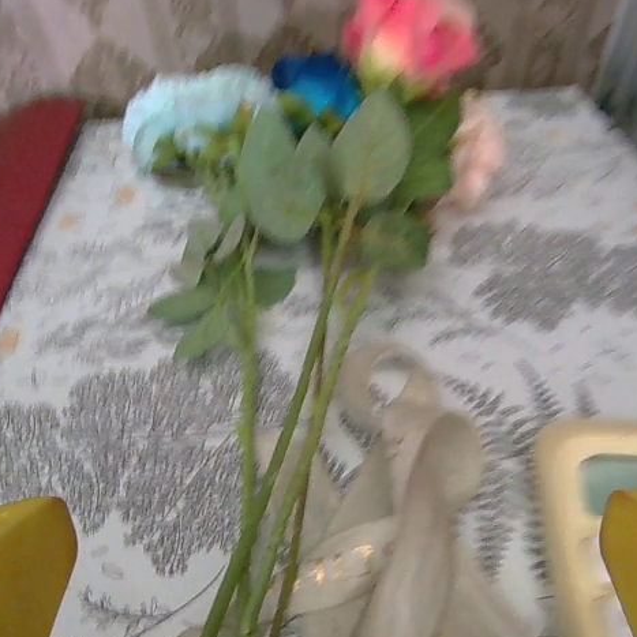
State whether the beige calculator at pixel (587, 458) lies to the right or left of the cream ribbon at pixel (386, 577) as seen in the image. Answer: right
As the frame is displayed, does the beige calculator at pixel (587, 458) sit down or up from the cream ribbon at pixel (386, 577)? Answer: up
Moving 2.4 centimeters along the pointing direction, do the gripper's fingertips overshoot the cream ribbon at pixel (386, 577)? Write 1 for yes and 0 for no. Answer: 0
